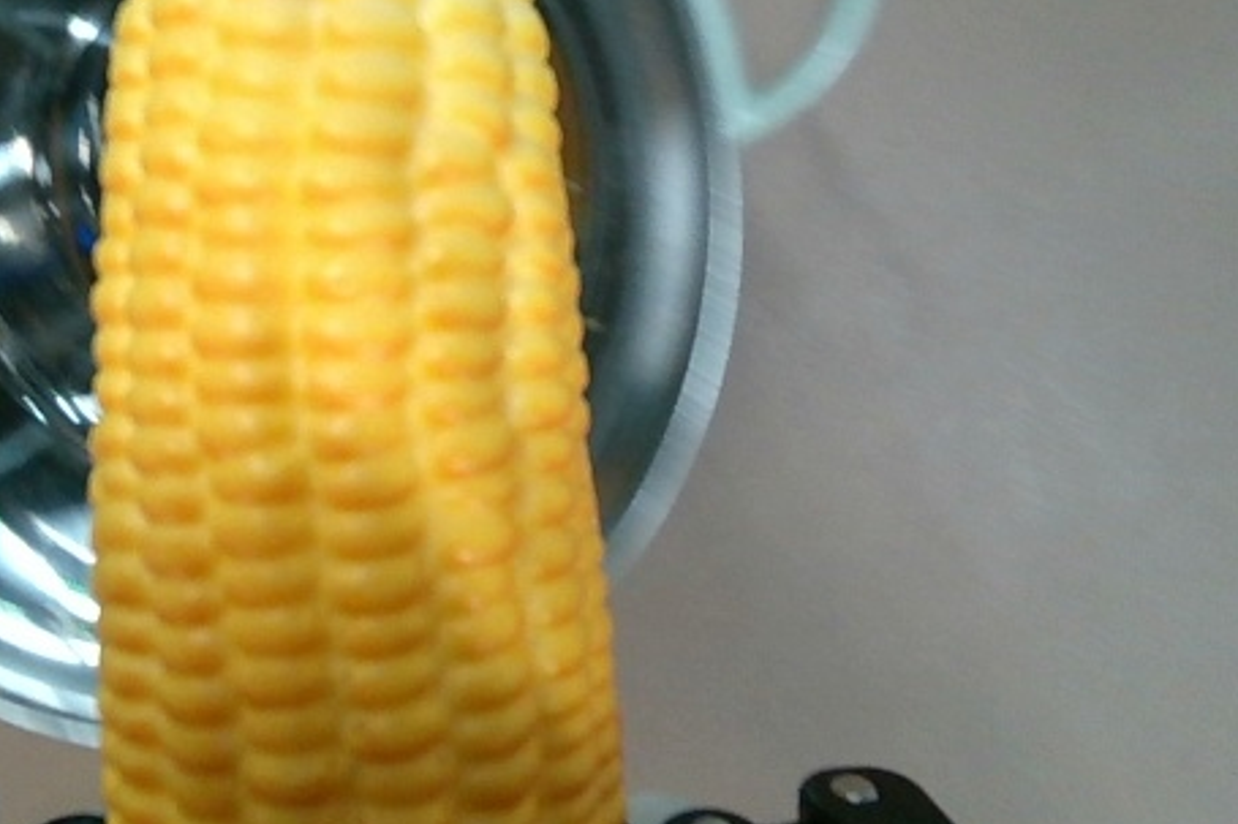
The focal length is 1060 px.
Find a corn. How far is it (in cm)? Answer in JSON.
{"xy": [365, 741], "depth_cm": 8.3}
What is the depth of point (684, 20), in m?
0.196
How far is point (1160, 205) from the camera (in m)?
0.312
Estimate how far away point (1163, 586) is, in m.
0.342
